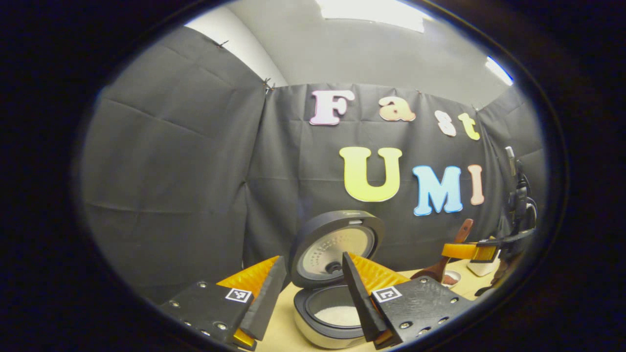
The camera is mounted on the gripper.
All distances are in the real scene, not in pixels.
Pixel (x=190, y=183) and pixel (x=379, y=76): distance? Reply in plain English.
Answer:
From pixel (x=190, y=183) to pixel (x=379, y=76) it is 2708 millimeters.
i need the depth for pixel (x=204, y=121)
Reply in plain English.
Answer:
Pixel (x=204, y=121) sits 569 millimeters from the camera.
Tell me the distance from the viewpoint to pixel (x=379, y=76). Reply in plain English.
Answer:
Pixel (x=379, y=76) has a depth from the camera of 1769 millimeters.
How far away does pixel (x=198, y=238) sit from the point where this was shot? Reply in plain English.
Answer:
The estimated depth of pixel (x=198, y=238) from the camera is 503 millimeters.
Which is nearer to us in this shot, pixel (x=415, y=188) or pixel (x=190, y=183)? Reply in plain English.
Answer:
In the comparison between pixel (x=415, y=188) and pixel (x=190, y=183), the closer to the camera is pixel (x=190, y=183).
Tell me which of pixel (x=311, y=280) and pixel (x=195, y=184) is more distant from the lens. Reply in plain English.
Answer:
Between pixel (x=311, y=280) and pixel (x=195, y=184), the object deeper in the scene is pixel (x=195, y=184).
